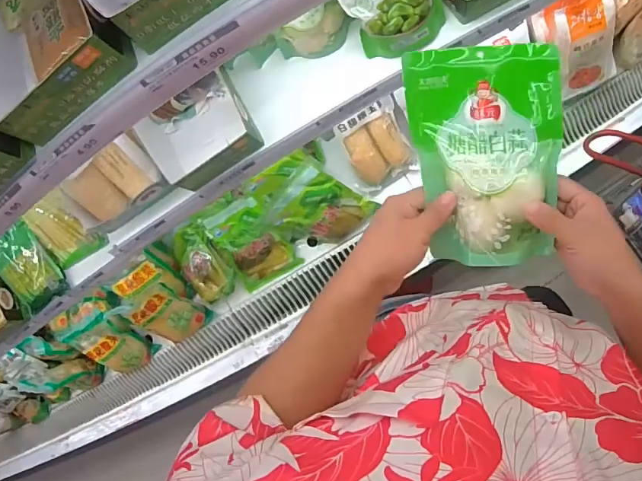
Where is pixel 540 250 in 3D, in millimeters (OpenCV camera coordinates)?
(211, 13, 421)

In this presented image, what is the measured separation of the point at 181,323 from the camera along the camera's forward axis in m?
1.030

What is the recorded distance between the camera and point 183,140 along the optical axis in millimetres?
701

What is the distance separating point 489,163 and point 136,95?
0.328 m

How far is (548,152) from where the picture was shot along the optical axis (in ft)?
1.285

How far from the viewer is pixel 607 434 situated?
0.244 metres

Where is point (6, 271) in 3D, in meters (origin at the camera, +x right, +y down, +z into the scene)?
(-0.594, 0.076, 0.739)

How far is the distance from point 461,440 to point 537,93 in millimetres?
308

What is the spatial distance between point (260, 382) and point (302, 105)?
1.854 ft

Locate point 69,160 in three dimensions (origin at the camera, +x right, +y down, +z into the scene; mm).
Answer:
(-251, -70, 412)

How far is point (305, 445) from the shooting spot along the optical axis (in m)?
0.261

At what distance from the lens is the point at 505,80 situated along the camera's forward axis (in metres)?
0.392

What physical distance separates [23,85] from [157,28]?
190 mm

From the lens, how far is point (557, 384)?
304 millimetres

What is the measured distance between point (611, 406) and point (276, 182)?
2.480 ft

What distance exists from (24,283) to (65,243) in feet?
0.437

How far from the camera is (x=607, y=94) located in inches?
36.14

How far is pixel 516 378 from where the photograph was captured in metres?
0.308
